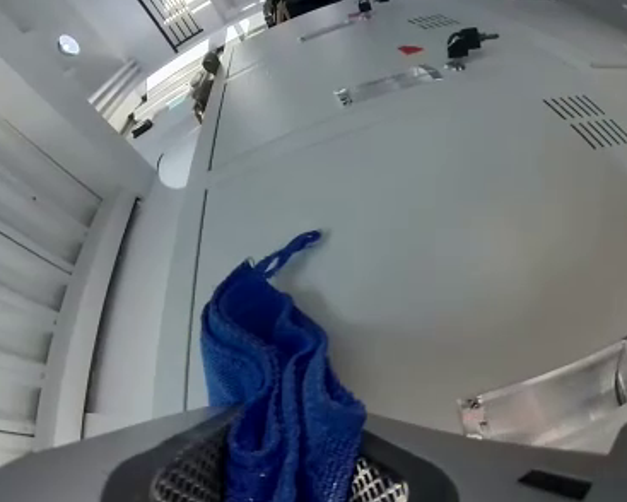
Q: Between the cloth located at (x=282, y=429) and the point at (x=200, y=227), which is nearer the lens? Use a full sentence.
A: When the point at (x=200, y=227) and the cloth located at (x=282, y=429) are compared by distance to the camera, the closer is the cloth located at (x=282, y=429).
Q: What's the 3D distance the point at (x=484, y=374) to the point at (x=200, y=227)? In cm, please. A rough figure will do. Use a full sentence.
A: The estimated distance from the point at (x=200, y=227) to the point at (x=484, y=374) is 22 centimetres.
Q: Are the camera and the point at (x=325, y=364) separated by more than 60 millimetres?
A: yep
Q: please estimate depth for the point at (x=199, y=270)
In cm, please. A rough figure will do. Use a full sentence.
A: The camera is separated from the point at (x=199, y=270) by 18 centimetres.
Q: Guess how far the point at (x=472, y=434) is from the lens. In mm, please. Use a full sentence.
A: From where the picture was taken, the point at (x=472, y=434) is about 84 millimetres away.
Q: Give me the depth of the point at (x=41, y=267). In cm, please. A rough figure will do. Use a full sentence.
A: The depth of the point at (x=41, y=267) is 73 centimetres.
